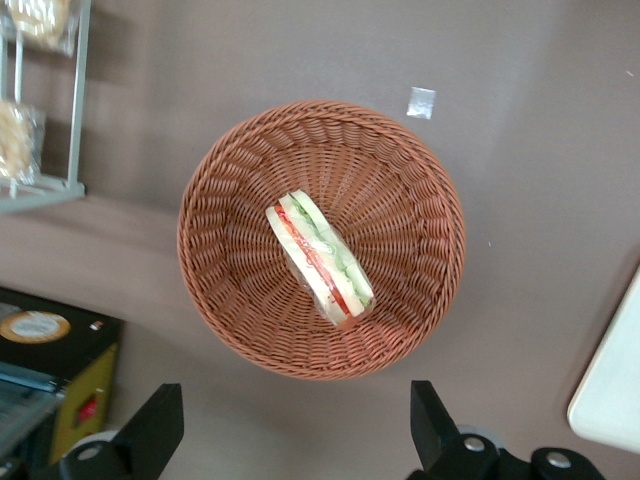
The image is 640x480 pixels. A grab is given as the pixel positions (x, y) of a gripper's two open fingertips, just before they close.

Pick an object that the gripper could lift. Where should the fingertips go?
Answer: [[297, 298], [371, 248]]

